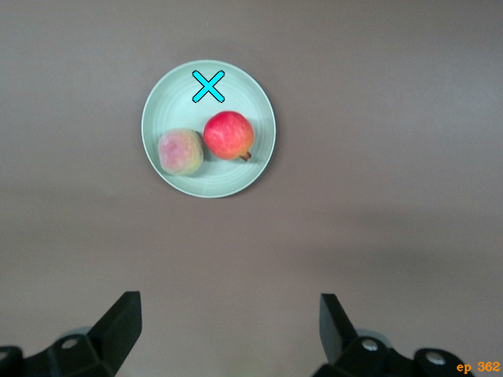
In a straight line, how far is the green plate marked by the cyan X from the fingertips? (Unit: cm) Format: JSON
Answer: {"estimate_cm": 43.0}
